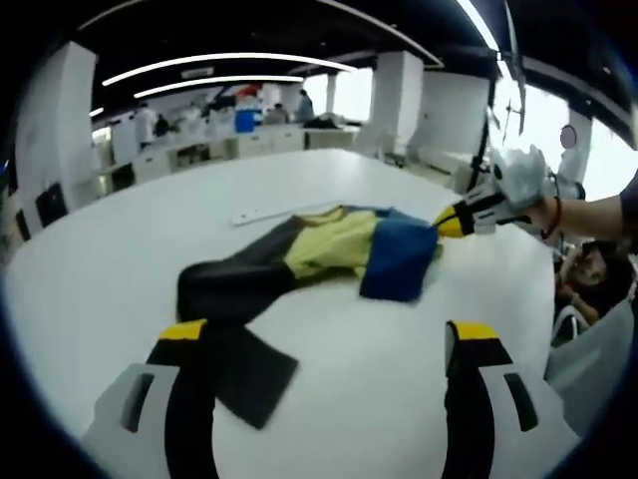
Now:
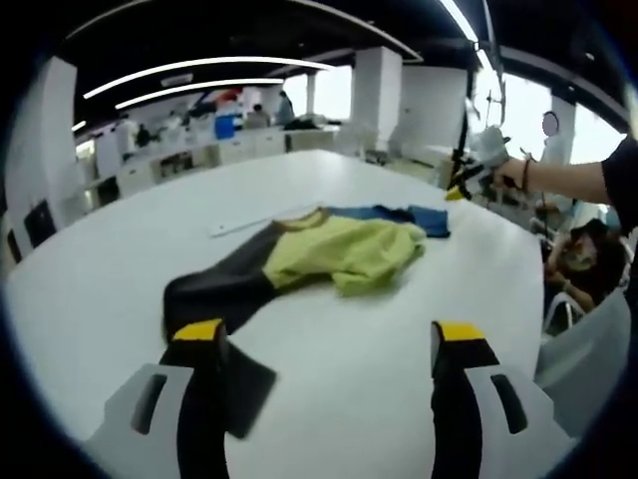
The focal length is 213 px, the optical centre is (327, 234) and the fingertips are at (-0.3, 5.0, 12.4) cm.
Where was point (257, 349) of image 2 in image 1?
[276, 337]
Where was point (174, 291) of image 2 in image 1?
[191, 278]
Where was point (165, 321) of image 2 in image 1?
[179, 307]
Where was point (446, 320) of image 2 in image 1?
[461, 321]
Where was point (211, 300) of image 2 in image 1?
[229, 288]
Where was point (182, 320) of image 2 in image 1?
[198, 307]
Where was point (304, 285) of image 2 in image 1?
[326, 278]
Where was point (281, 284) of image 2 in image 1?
[303, 275]
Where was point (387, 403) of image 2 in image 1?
[402, 399]
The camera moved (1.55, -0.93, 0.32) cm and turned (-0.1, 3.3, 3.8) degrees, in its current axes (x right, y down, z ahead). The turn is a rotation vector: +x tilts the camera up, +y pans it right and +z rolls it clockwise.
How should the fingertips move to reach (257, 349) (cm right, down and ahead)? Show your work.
Match in image 1: (276, 337)
Lens distortion: too large to triangulate
Depth: about 20.1 cm
Right of the camera: about -7.7 cm
Down from the camera: about 12.8 cm
Offset = (right, down, depth) - fingertips = (-7.7, 12.8, 20.1) - (-0.3, 5.0, 12.4) = (-7.4, 7.8, 7.7) cm
Is that point where the fingertips would close? no
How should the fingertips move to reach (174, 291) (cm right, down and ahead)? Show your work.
Match in image 1: (191, 278)
Lens distortion: too large to triangulate
Depth: about 20.9 cm
Right of the camera: about -19.1 cm
Down from the camera: about 7.2 cm
Offset = (right, down, depth) - fingertips = (-19.1, 7.2, 20.9) - (-0.3, 5.0, 12.4) = (-18.8, 2.2, 8.5) cm
Is that point where the fingertips would close? no
